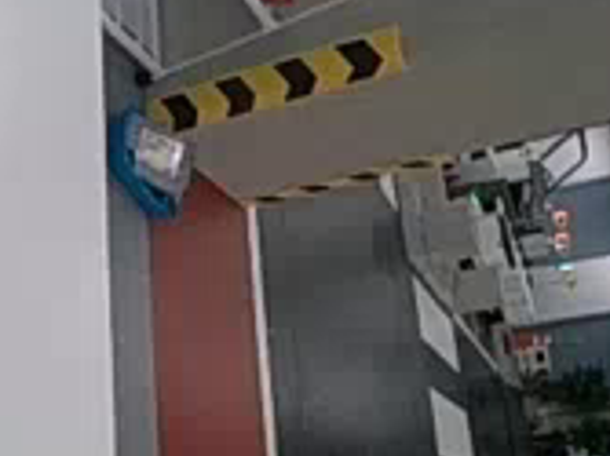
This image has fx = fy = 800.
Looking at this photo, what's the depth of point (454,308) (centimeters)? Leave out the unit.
845.3
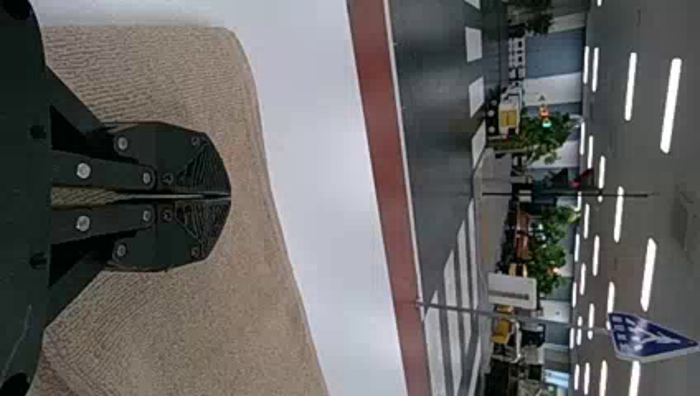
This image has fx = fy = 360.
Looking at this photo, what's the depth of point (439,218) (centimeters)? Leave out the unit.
440.0
